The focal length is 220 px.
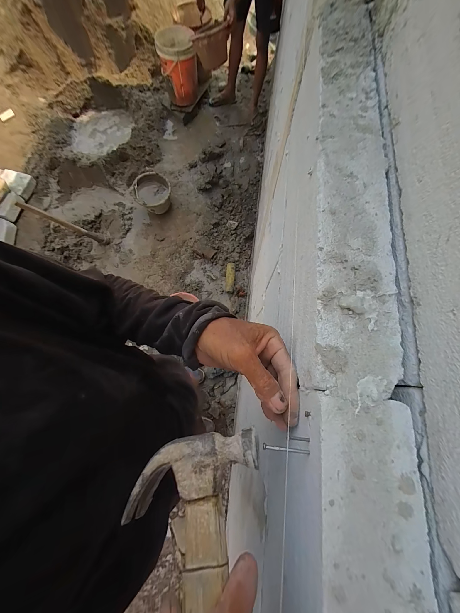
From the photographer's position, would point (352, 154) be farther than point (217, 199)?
No

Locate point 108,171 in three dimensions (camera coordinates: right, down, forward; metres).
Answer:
(-0.969, -1.079, 1.781)

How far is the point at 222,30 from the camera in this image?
1451mm

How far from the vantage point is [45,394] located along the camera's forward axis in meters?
0.200

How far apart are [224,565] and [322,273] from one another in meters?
0.243

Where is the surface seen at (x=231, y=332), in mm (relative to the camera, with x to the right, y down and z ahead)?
(1, 29, 245)

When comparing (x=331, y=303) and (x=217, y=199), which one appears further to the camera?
(x=217, y=199)

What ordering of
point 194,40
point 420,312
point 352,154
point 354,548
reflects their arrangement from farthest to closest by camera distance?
1. point 194,40
2. point 352,154
3. point 420,312
4. point 354,548

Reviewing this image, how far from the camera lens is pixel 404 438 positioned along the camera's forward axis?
17.4 cm

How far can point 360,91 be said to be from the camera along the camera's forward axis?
11.68 inches

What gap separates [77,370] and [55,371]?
0.93 inches

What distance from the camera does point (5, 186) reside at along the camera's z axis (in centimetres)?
167.0

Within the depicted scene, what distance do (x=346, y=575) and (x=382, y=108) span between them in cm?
47.7

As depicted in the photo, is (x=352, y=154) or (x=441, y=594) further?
(x=352, y=154)

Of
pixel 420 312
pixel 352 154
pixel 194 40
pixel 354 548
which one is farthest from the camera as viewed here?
pixel 194 40

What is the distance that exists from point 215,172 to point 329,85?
175.2 cm

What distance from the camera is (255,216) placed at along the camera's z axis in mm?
1772

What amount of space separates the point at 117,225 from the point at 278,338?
75.05 inches

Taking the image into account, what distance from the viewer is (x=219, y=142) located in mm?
2014

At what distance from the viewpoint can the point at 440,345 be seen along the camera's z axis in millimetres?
176

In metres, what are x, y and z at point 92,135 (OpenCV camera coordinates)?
(-1.264, -1.571, 2.051)

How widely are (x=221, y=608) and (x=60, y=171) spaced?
2506mm

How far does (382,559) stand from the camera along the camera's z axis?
0.491 ft
